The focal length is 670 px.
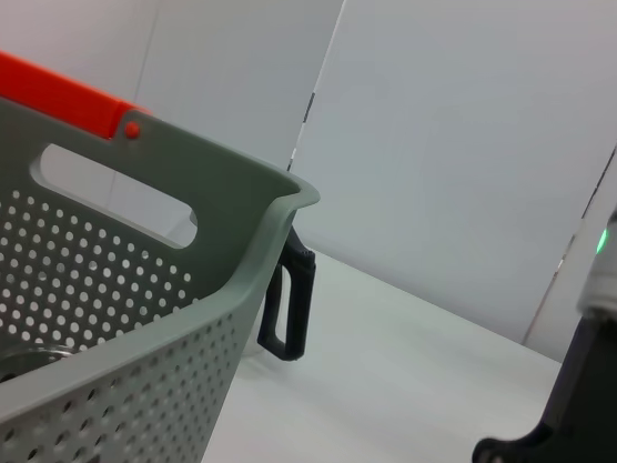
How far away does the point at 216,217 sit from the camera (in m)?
0.36

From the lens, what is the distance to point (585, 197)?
2.788 ft

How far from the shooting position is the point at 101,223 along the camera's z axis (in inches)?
15.10

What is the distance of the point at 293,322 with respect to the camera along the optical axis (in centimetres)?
54.2

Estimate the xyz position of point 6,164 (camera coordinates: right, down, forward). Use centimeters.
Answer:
(-17.6, -3.9, 39.5)

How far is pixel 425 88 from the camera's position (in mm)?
892

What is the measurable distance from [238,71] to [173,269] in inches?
16.74

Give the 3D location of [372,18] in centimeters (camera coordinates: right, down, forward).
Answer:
(8.3, -28.0, 90.2)

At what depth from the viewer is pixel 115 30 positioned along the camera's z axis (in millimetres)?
556

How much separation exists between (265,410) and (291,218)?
0.26m

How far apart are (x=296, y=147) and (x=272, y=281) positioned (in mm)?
442

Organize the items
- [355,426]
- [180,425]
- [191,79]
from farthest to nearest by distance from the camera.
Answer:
[191,79], [355,426], [180,425]

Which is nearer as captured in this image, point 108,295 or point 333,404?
point 108,295

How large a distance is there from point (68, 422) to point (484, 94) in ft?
2.54

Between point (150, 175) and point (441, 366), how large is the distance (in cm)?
43.9

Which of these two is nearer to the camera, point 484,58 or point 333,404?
point 333,404

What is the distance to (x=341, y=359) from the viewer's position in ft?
2.09

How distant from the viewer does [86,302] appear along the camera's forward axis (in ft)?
1.29

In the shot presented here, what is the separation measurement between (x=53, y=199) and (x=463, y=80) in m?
0.62

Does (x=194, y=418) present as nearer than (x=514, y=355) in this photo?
Yes

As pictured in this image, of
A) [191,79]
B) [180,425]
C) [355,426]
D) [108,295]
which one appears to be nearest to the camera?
[180,425]

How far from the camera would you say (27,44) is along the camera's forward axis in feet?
1.59

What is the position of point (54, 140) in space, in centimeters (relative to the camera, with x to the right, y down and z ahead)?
(-14.5, -5.2, 38.7)
